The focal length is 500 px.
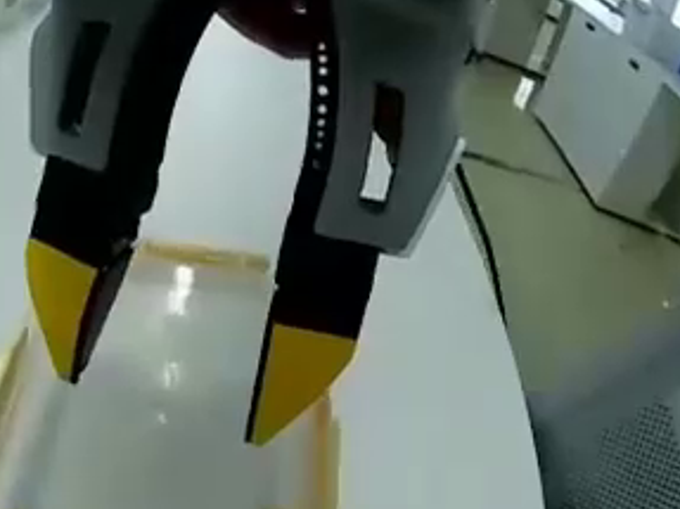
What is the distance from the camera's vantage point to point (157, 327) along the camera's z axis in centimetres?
24.5

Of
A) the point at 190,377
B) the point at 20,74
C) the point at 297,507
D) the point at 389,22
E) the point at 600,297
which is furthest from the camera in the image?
the point at 600,297

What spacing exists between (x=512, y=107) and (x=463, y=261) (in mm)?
2679

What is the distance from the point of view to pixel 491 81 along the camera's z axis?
2914 millimetres

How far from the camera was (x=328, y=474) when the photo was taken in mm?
222

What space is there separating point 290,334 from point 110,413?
0.13 meters

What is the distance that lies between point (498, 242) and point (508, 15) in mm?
1743

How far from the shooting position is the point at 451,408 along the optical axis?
0.27 metres

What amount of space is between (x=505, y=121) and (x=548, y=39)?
2.724 feet

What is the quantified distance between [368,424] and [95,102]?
0.20 metres

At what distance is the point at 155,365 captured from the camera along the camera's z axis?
0.23 metres

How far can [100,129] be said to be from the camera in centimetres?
10.5

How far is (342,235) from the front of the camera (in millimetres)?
114

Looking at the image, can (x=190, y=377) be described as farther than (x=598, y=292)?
No

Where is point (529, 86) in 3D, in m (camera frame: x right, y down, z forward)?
(1.314, -1.064, 3.013)

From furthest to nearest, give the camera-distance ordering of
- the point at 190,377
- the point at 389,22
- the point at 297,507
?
the point at 190,377
the point at 297,507
the point at 389,22

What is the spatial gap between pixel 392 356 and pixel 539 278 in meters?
1.64

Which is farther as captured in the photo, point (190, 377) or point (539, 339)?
point (539, 339)

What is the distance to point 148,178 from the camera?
4.79 inches

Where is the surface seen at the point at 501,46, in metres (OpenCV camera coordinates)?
(1.120, -1.290, 2.924)

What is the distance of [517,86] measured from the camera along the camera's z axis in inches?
118.60

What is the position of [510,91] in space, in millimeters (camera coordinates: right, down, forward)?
(1122, -983, 2897)

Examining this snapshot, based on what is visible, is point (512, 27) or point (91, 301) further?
point (512, 27)
